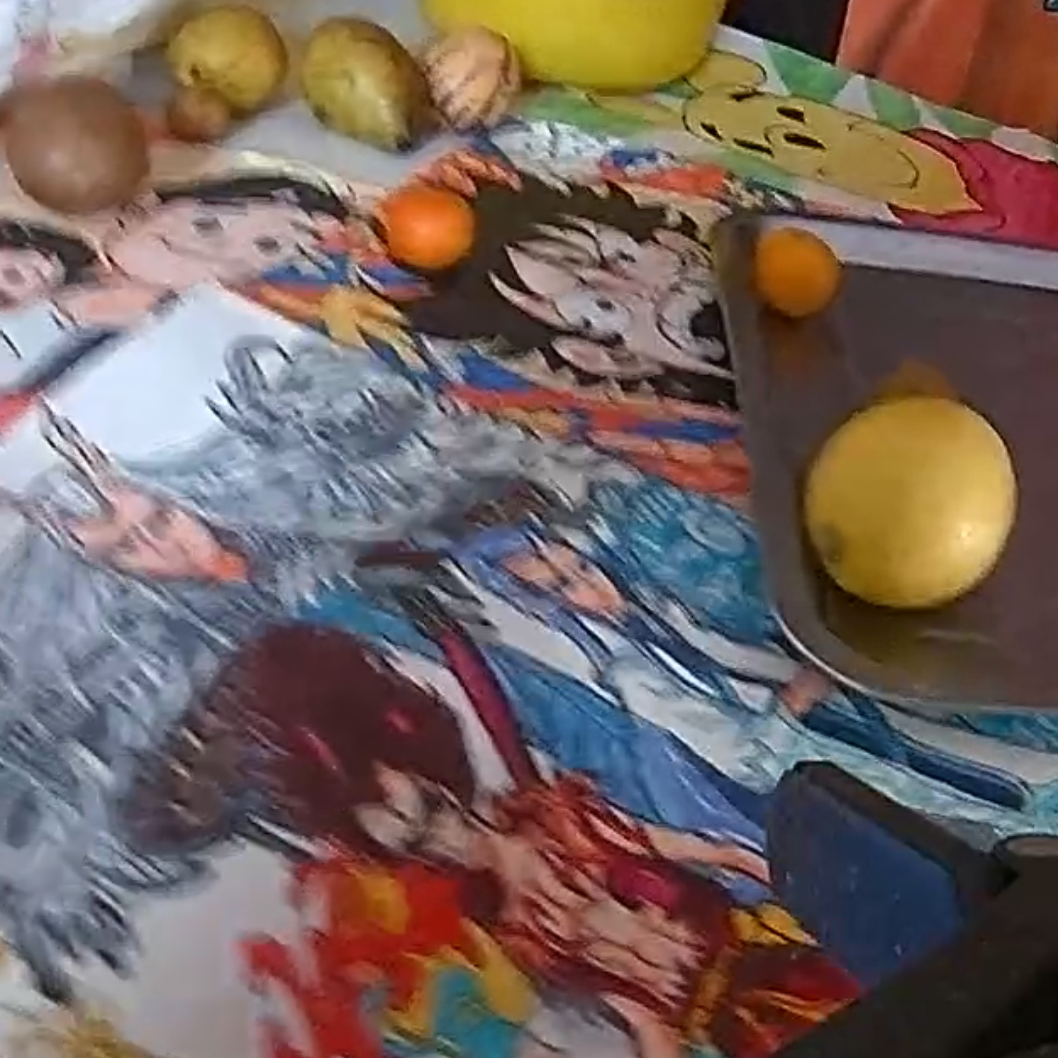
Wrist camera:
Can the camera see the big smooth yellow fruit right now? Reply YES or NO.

YES

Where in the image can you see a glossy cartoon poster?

53,478

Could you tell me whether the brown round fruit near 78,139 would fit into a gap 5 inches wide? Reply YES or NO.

YES

